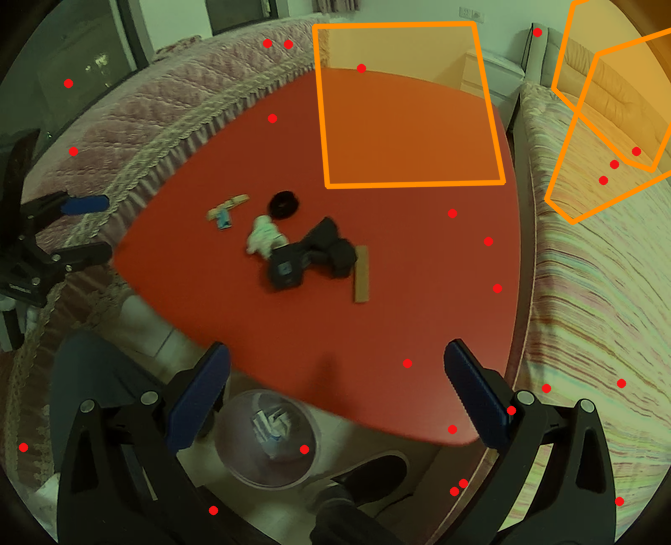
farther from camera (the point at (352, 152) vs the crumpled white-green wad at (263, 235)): point at (352, 152)
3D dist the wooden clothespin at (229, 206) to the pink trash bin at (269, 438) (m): 0.56
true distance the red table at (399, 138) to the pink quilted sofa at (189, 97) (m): 0.39
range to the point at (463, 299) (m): 0.23
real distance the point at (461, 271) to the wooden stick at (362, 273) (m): 0.10
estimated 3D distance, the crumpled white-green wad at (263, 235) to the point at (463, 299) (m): 0.21
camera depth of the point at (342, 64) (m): 1.64
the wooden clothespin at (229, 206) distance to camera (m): 0.30
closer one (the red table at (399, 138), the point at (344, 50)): red table at (399, 138)
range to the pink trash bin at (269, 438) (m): 0.54
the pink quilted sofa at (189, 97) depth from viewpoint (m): 0.35
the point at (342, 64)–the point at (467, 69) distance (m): 1.13
